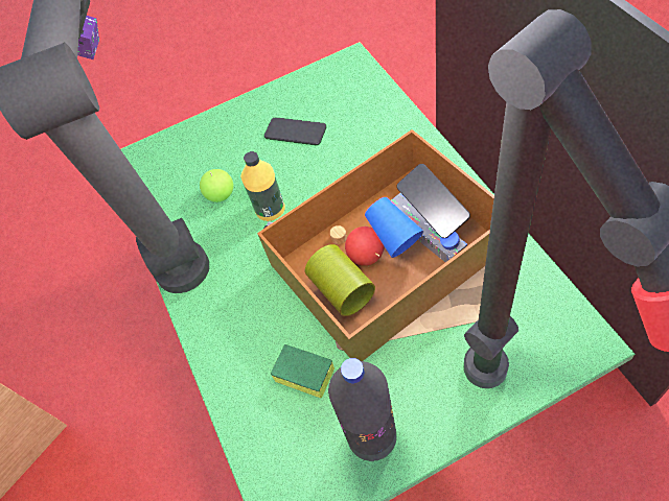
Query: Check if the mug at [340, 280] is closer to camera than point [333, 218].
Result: Yes.
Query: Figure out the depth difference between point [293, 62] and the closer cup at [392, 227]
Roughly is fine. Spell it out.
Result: One hundred forty-three centimetres.
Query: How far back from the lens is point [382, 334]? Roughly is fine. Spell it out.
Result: One hundred fifteen centimetres.
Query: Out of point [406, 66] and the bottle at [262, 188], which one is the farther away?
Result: Point [406, 66].
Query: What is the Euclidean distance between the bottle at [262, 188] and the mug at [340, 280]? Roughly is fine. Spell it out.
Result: Twenty-nine centimetres.
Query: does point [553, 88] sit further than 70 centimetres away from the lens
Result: No.
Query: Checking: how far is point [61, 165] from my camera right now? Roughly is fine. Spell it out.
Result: Two hundred forty-seven centimetres.
